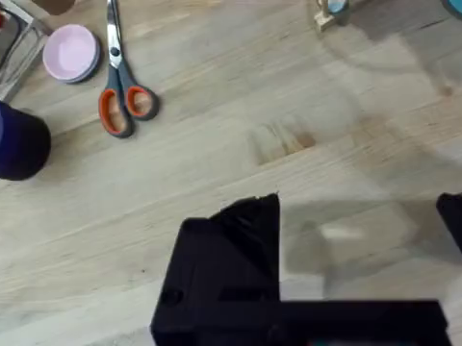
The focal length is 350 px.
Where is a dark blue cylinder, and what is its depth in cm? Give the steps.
Pixel: (11, 160)
Edges: (12, 109), (12, 180)
Apparent span = 180 - 109 = 71 px
Actual span: about 9.0 cm
Depth = focal length * actual span / apparent span = 350 * 9.0 / 71 = 44.4 cm
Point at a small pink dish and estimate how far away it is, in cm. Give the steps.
Pixel: (71, 54)
Edges: (71, 24), (71, 82)
Apparent span = 82 - 24 = 58 px
Actual span: about 8.3 cm
Depth = focal length * actual span / apparent span = 350 * 8.3 / 58 = 50.1 cm
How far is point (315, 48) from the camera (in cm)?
43.3
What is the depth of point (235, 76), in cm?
44.5
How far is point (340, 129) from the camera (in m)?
0.413
